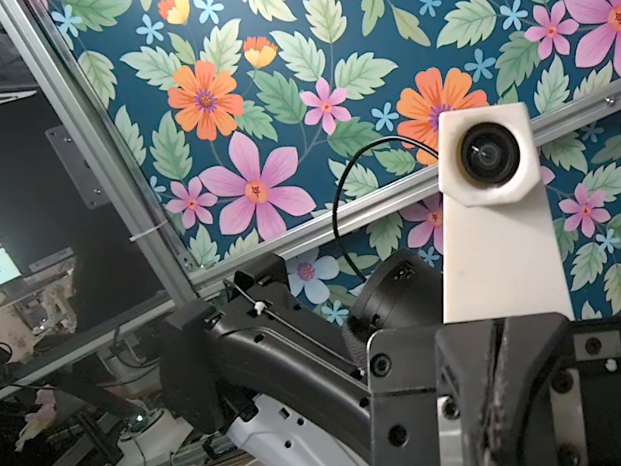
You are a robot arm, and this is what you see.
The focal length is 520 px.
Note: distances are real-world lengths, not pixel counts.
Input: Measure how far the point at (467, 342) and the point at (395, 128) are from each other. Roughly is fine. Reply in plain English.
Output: The point at (467, 342) and the point at (395, 128) are 544 millimetres apart.
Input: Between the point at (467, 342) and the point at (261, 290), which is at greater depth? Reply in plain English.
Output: As for the point at (467, 342) and the point at (261, 290), the farther away is the point at (261, 290).
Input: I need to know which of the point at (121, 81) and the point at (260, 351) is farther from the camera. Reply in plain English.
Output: Between the point at (121, 81) and the point at (260, 351), the one lying at greater depth is the point at (121, 81).
